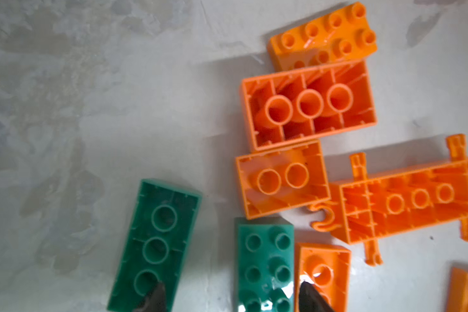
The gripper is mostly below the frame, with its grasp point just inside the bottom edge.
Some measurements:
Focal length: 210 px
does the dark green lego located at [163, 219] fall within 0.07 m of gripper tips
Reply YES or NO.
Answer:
YES
